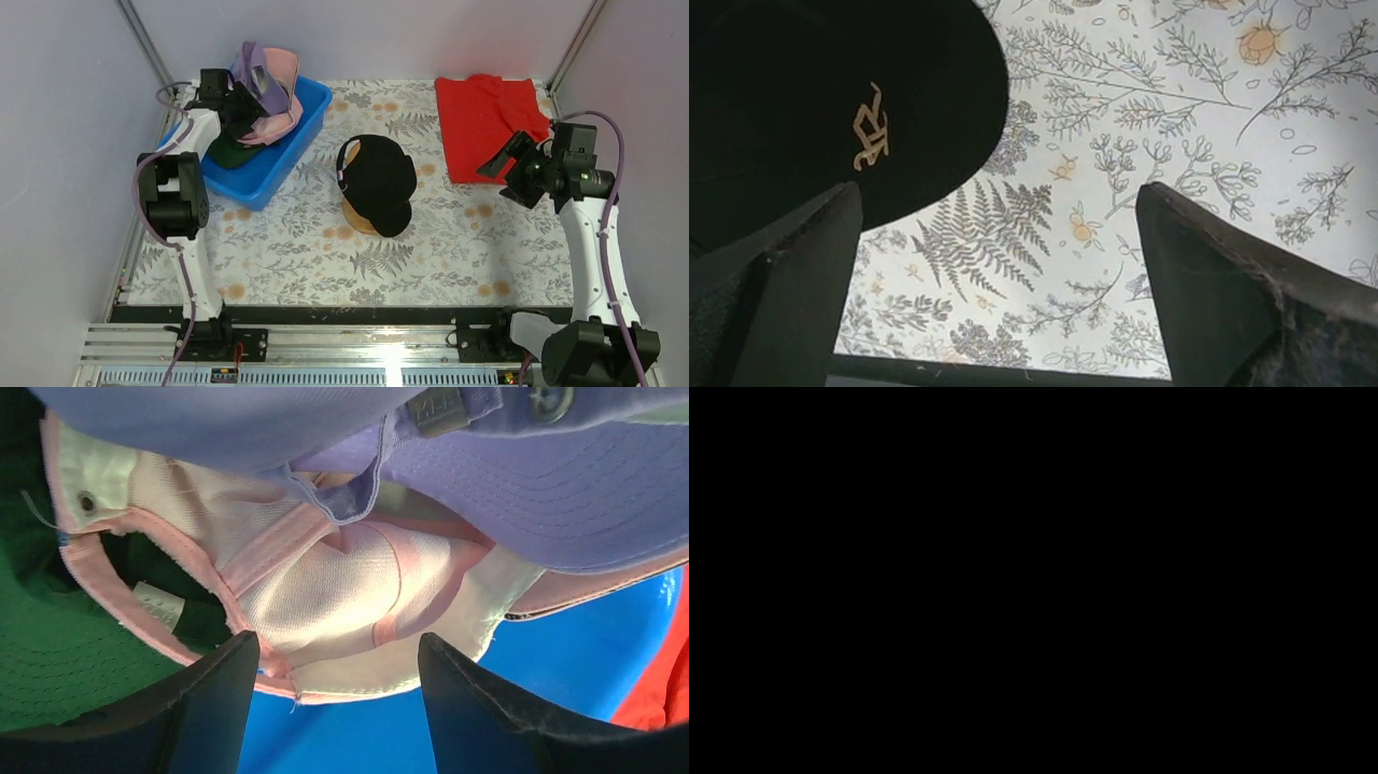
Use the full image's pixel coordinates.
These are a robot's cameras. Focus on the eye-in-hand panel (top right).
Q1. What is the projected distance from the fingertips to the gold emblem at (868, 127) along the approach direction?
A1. 11.2 cm

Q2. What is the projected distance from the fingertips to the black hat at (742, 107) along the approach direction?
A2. 8.7 cm

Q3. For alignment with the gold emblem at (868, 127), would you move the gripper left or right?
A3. Left

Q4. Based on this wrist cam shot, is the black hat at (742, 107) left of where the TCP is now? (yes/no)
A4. Yes

